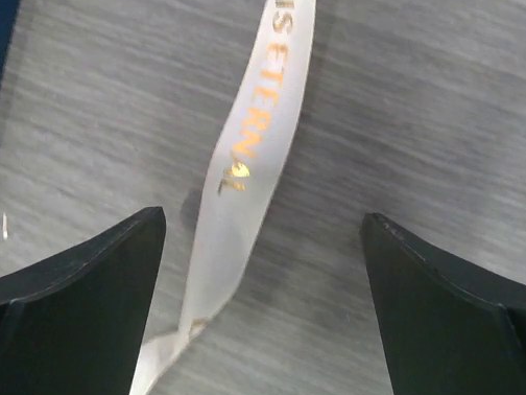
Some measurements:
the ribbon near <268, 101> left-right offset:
Right by 0.3 cm
